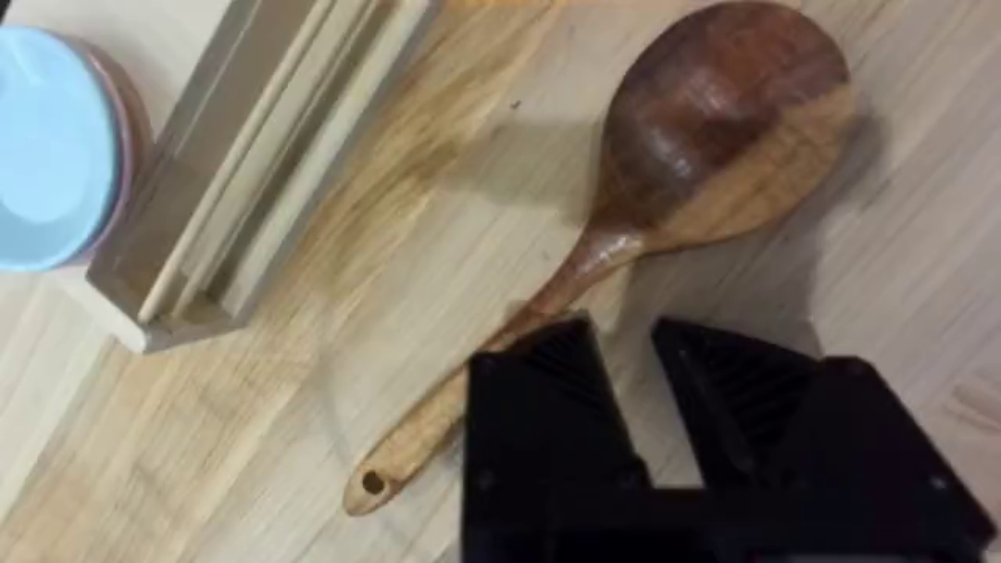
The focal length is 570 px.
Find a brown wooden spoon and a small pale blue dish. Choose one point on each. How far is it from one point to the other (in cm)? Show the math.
Brown wooden spoon: at (728, 122), depth: about 18.3 cm
Small pale blue dish: at (57, 110), depth: about 18.1 cm
Offset across the image: about 21.4 cm
Depth offset = 18.3 - 18.1 = 0.2 cm
Straight-line distance = sqrt(offset across the image^2 + depth offset^2) = sqrt(21.4^2 + 0.2^2) = 21.4 cm
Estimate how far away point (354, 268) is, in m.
0.233
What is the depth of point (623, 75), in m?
0.201
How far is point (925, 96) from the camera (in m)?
0.180
